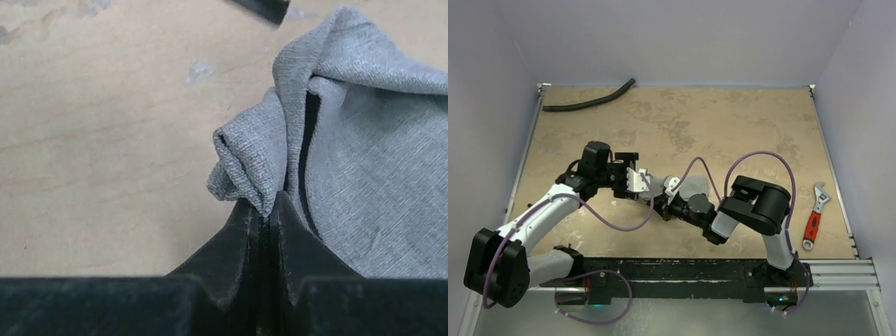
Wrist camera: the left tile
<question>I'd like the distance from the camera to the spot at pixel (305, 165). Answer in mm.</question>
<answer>167 mm from the camera.</answer>
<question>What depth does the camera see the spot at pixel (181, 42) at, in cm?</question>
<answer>Looks like 26.4 cm.</answer>
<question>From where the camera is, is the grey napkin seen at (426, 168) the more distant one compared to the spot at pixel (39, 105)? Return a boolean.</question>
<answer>false</answer>
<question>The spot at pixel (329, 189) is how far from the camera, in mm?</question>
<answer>That's 177 mm.</answer>
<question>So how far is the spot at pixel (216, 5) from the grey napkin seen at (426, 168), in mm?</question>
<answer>I get 175 mm.</answer>
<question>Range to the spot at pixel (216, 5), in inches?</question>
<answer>The spot at pixel (216, 5) sits about 10.8 in away.</answer>
